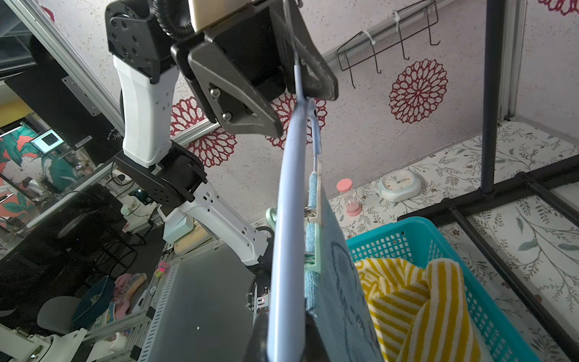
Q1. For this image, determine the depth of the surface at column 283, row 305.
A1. roughly 0.080 m

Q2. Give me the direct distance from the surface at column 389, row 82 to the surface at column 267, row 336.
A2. roughly 0.764 m

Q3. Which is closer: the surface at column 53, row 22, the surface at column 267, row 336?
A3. the surface at column 267, row 336

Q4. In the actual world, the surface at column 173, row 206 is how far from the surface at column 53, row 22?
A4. roughly 0.519 m

